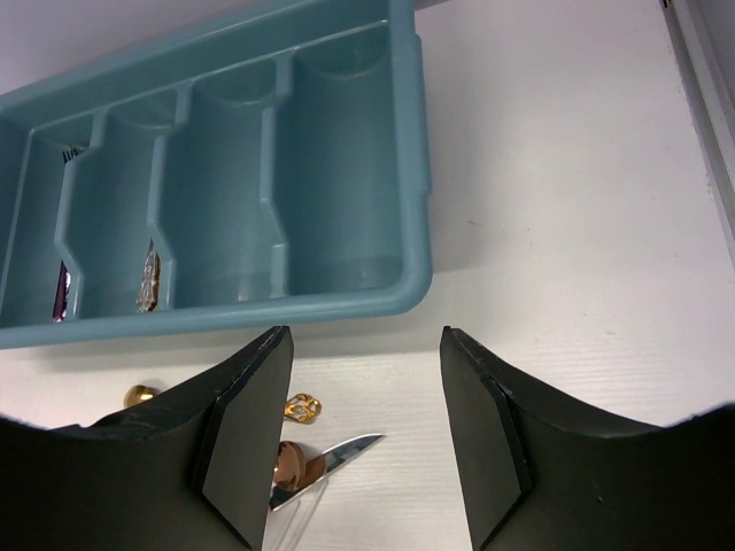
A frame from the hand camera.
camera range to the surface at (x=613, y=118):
0.372 meters.
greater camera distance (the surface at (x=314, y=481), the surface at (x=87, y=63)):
The surface at (x=87, y=63).
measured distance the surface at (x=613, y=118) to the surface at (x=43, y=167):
0.632 meters.
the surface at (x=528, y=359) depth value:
0.350 meters.
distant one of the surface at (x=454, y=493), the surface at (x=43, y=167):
The surface at (x=43, y=167).
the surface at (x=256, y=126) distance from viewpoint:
0.484 meters.
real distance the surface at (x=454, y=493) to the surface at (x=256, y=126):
0.399 meters.
